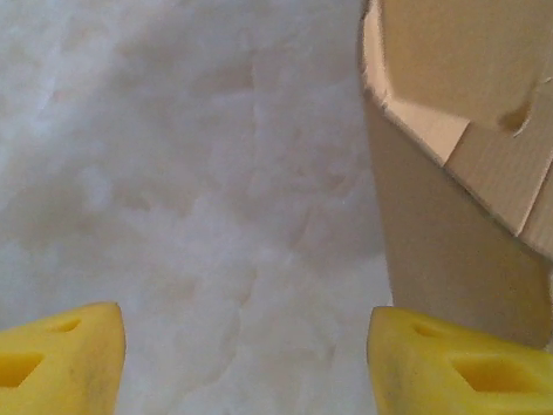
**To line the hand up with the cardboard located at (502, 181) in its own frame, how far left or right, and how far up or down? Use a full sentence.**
In the end effector's frame, pointing the fingers straight at the cardboard located at (502, 181) calls for a shift of 14.1 cm to the right and 4.9 cm down.

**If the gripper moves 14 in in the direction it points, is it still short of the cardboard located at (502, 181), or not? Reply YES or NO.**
NO

